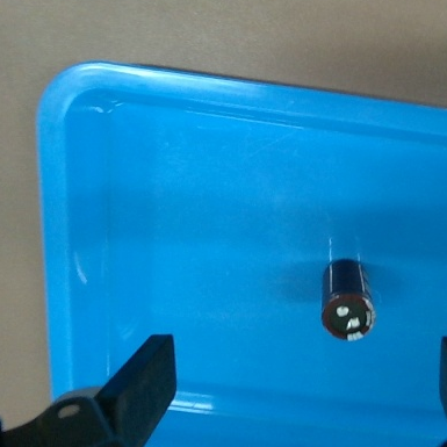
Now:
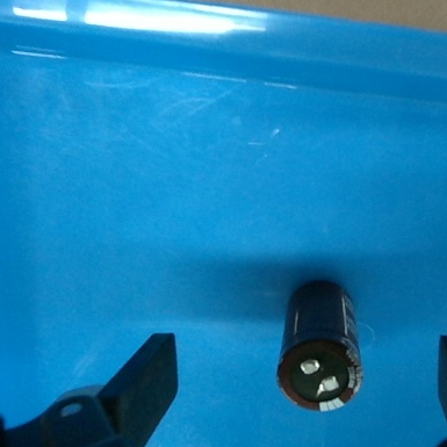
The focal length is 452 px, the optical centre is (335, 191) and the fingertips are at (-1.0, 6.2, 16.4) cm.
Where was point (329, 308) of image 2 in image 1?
[353, 276]
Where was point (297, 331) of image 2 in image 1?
[333, 289]
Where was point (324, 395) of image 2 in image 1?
[350, 329]
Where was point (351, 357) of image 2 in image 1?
[368, 305]
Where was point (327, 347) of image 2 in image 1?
[353, 299]
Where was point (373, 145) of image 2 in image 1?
[384, 171]
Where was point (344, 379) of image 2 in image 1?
[363, 319]
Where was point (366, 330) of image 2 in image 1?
[376, 294]
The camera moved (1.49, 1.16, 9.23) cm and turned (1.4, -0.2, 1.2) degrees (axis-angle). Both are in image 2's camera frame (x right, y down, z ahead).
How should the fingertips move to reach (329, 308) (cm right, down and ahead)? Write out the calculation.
Same point in image 1: (353, 276)
Lens distortion: small
Without the rotation = (353, 276) rotated by (-1.4, 0.2, -1.2) degrees = (357, 287)
Disparity in x = 357 - 329 = 28 px
Pixels from centre = 357 - 335 = 22 px
Depth = (focal length * move right - pixels from centre * move ahead) / disparity = (452 * 1.49 - 22 * 9.23) / 28 = (673.48 - 203.06) / 28 = 470.42 / 28 = 16.8 cm
Right of the camera = (x - centre x) * depth / focal length = (329 - 335) * 16.8 / 452 = -0.2 cm
Down from the camera = (y - centre y) * depth / focal length = (308 - 191) * 16.8 / 452 = 4.3 cm
Offset = (right, down, depth) - fingertips = (-0.2, 4.3, 16.8) - (-1.0, 6.2, 16.4) = (0.8, -1.9, 0.4) cm
Between the fingers? no
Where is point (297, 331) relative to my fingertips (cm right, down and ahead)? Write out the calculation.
Same point in image 1: (333, 289)
Lens distortion: small
Without the rotation = (333, 289) rotated by (-1.4, 0.2, -1.2) degrees = (337, 301)
Disparity in x = 337 - 297 = 40 px
Pixels from centre = 337 - 335 = 2 px
Depth = (focal length * move right - pixels from centre * move ahead) / disparity = (452 * 1.49 - 2 * 9.23) / 40 = (673.48 - 18.46) / 40 = 655.02 / 40 = 16.4 cm
Right of the camera = (x - centre x) * depth / focal length = (297 - 335) * 16.4 / 452 = -1.4 cm
Down from the camera = (y - centre y) * depth / focal length = (331 - 191) * 16.4 / 452 = 5.1 cm
Offset = (right, down, depth) - fingertips = (-1.4, 5.1, 16.4) - (-1.0, 6.2, 16.4) = (-0.4, -1.1, 0.0) cm
Between the fingers? maybe
